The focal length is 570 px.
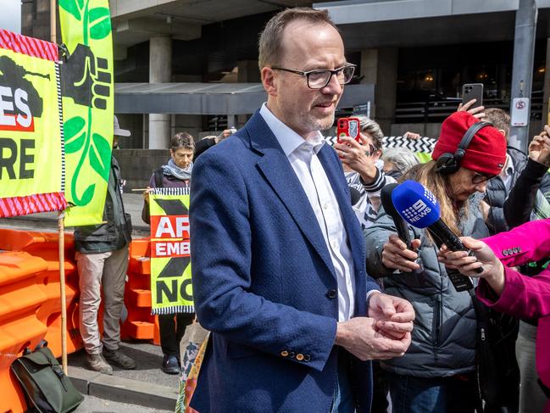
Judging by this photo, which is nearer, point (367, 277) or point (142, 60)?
point (367, 277)

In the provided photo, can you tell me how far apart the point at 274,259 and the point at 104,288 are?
3.68m

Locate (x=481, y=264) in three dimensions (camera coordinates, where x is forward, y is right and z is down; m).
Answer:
(2.02, 0.73, 0.20)

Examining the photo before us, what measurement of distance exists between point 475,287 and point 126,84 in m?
21.9

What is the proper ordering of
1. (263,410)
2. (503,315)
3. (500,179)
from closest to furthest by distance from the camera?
(263,410) < (503,315) < (500,179)

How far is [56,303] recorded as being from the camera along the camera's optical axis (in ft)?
15.5

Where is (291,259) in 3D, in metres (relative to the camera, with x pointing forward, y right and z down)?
(1.67, 0.05, 0.16)

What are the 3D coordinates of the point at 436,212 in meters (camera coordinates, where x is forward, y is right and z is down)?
(1.82, 0.51, 0.02)

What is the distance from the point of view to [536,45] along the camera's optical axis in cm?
1814

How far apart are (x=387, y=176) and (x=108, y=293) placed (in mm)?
2719

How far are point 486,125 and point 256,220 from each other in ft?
4.73

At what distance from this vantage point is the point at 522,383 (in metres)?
2.91

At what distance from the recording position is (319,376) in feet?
5.67

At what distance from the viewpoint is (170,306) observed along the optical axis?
4945mm

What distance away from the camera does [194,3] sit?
66.8 ft

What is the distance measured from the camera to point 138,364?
5.06 meters

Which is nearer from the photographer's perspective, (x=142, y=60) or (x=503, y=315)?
(x=503, y=315)

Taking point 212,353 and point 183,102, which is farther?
point 183,102

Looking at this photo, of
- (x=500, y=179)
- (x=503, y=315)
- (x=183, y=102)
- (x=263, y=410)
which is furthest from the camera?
(x=183, y=102)

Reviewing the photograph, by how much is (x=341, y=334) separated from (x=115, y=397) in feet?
11.0

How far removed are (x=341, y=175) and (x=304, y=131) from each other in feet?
0.90

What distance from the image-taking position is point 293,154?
188 centimetres

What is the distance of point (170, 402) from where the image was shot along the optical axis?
4.38 m
